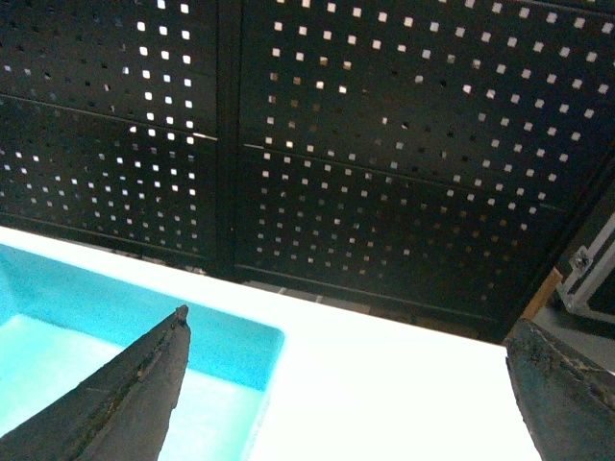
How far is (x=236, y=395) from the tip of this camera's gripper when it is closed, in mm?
333

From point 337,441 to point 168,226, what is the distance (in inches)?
23.52

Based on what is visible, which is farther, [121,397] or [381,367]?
[381,367]

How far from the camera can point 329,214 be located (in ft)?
2.428

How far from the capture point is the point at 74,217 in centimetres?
84.7

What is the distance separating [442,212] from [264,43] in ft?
1.363

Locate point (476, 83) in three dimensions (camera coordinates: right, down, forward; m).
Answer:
(0.241, -0.232, 0.571)

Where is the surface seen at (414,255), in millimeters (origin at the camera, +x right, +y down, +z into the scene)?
(198, 35, 761)

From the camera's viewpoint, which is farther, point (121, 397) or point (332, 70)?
point (332, 70)

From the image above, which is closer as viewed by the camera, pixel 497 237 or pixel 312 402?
pixel 312 402

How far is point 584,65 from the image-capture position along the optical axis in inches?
21.24

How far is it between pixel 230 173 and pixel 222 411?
0.459 meters

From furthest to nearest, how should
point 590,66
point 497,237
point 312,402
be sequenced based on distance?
point 497,237
point 590,66
point 312,402

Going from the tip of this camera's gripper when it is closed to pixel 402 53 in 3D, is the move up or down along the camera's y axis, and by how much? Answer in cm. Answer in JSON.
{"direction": "up", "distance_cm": 29.5}

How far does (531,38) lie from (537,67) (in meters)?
0.041

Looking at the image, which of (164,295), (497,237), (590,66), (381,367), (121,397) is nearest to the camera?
(121,397)

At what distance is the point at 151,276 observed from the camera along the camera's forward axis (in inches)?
20.49

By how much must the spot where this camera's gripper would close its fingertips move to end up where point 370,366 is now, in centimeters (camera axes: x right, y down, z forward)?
(5.7, 12.8, 34.9)

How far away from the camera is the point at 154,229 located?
0.827 metres

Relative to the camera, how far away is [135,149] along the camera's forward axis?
2.375 ft

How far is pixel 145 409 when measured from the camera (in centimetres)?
7.9

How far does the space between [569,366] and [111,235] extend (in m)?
0.929

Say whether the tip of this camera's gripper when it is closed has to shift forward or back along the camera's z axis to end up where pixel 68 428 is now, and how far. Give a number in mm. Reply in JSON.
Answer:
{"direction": "back", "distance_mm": 38}

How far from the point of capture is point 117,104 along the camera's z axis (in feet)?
2.218

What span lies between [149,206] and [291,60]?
42.4cm

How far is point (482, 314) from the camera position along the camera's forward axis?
81.1cm

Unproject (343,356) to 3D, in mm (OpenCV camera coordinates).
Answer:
(34, 141, 455)
